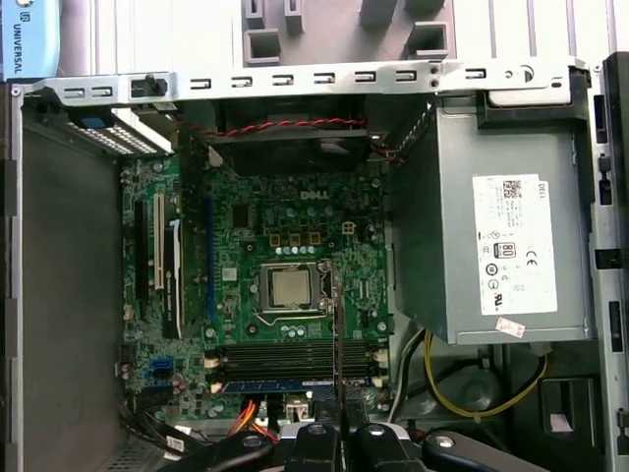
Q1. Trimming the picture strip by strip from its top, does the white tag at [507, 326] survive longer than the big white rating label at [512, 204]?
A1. yes

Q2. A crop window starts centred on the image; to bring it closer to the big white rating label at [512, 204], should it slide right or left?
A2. right

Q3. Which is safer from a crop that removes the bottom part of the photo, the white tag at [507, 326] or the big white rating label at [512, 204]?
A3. the big white rating label

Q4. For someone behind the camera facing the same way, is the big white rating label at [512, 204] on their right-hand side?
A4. yes

